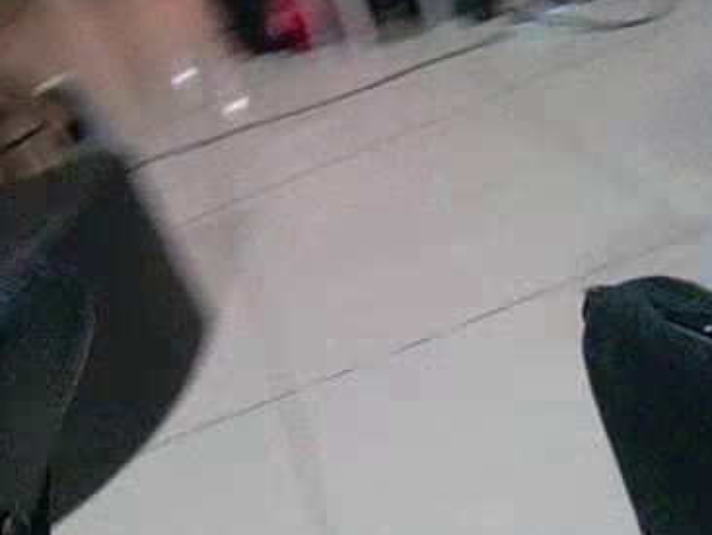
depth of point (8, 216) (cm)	96.8
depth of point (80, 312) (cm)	9.7
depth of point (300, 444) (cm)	98.6
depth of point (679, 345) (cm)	8.4
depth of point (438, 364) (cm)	102.4
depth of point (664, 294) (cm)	9.1
